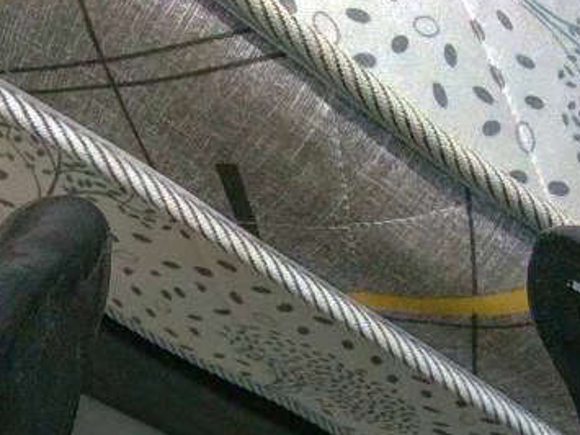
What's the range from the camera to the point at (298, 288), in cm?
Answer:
23.8 cm.
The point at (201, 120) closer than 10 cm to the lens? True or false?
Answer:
False.
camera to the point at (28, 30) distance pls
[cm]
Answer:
19.1 cm.
